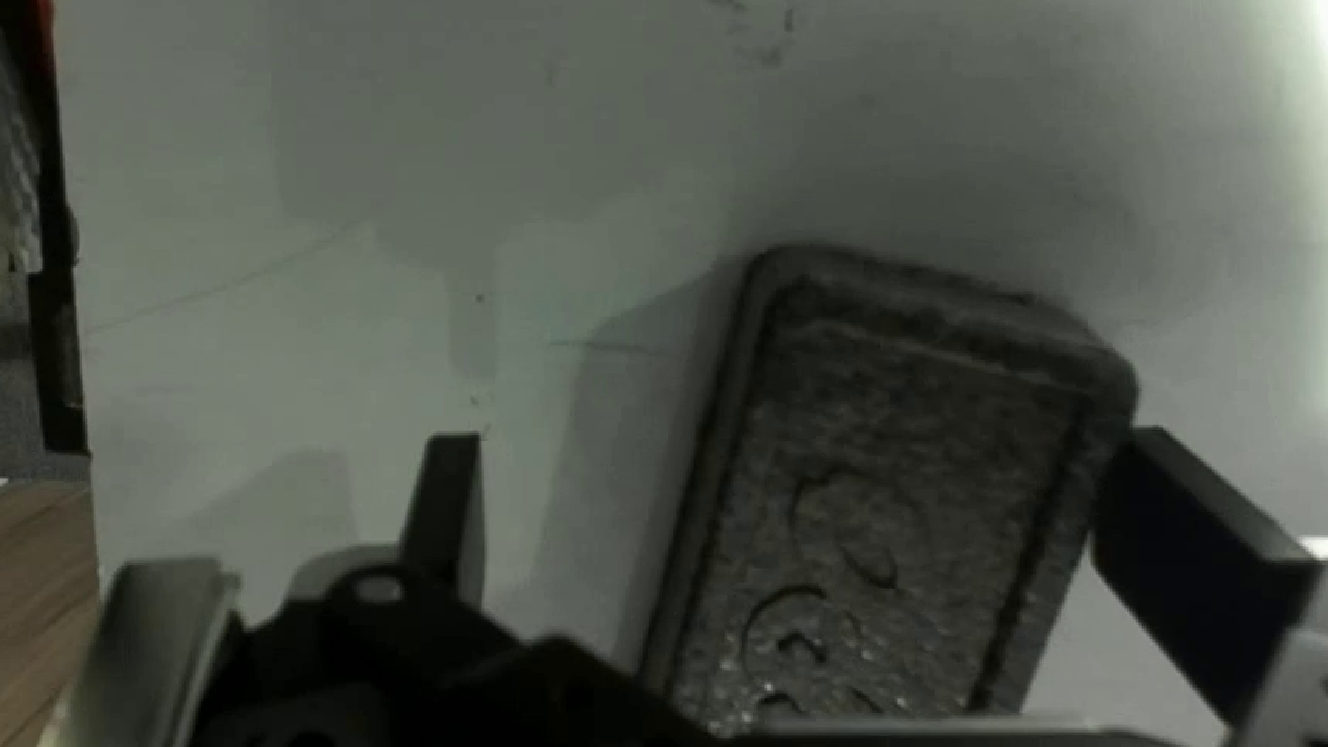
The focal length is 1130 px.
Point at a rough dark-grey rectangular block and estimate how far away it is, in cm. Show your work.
Position in the image: (886, 463)
Edge pixels: (694, 460), (1073, 570)
Size in pixels = sqrt((1073 - 694)^2 + (570 - 460)^2) = 395 px
True size ≈ 5.7 cm
Distance = focal length * true size / size in pixels = 1130 * 5.7 / 395 = 16.3 cm
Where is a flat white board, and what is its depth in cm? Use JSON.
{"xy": [221, 183], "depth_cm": 19.0}
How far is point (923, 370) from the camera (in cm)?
16.4
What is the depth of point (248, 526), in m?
0.202
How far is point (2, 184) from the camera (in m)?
0.229
